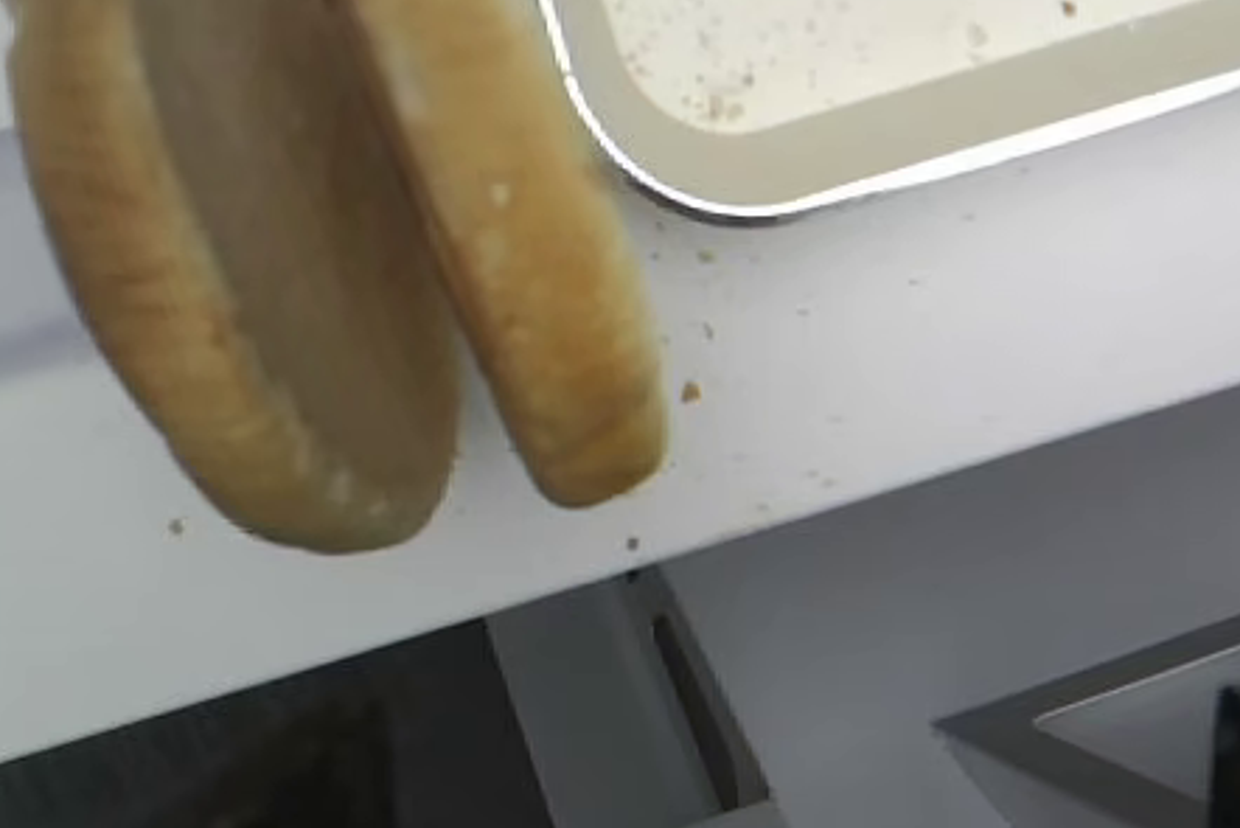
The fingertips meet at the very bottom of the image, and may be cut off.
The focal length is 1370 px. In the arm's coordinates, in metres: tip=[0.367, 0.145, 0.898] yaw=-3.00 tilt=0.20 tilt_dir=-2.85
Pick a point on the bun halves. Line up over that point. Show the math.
Bun halves: at (329, 178)
Spot straight below the gripper: (647, 389)
Gap right in the picture ≈ -0.043 m
Gap up in the picture ≈ 0.045 m
Picture right, in the arm's axes = (cos(yaw), sin(yaw)) = (cos(-3.00), sin(-3.00)) = (-0.990, -0.141)
Picture up, in the arm's axes = (-sin(yaw), cos(yaw)) = (0.141, -0.990)
Move = gap right × picture right + gap up × picture up = -0.043 × (-0.990, -0.141) + 0.045 × (0.141, -0.990) = (0.049, -0.038) m
New position = tip + move = (0.367, 0.145) + (0.049, -0.038) = (0.416, 0.107) m
Distance to move = √(0.049² + (-0.038)²) = 0.062 m
Lined up before moving (within 0.02 m)? 0.062 ≥ 0.02, so no
